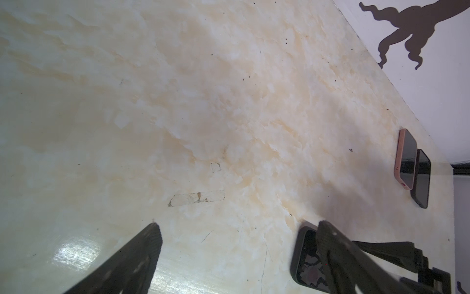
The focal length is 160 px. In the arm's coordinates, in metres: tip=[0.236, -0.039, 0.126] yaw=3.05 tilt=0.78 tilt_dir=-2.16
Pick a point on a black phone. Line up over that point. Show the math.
Black phone: pixel (307, 272)
Where the gripper would land: (194, 204)
Offset right in the picture ~ 0.172 m
Offset up in the picture ~ -0.102 m
Picture right, in the arm's axes = (cos(yaw), sin(yaw)) = (cos(3.05), sin(3.05)) = (-0.996, 0.091)
Picture up, in the arm's axes = (-sin(yaw), cos(yaw)) = (-0.091, -0.996)
Move = offset right * picture right + offset up * picture up = 0.172 * (-0.996, 0.091) + (-0.102) * (-0.091, -0.996) = (-0.162, 0.117) m
Target = tip + move = (0.236, -0.039) + (-0.162, 0.117) = (0.074, 0.078) m
Length of the move = sqrt((-0.162)**2 + 0.117**2) = 0.200 m
Already lined up (within 0.02 m)? 0.200 >= 0.02, so no
